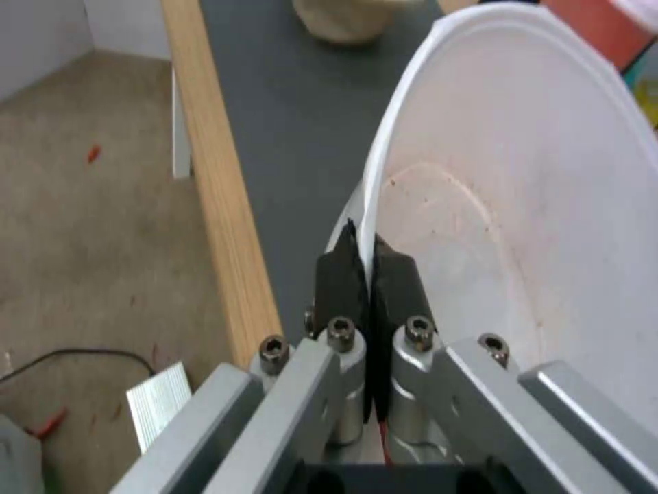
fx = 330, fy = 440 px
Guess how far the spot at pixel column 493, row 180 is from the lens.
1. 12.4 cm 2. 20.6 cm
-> 2
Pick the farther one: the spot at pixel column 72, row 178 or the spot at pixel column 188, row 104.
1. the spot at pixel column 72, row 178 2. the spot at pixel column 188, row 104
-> 1
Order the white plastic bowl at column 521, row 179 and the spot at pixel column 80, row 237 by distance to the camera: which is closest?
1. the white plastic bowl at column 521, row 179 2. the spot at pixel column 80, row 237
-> 1
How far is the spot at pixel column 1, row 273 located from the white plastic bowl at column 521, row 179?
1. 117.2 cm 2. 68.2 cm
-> 1
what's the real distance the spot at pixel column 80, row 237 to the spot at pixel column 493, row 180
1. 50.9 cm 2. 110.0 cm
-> 2
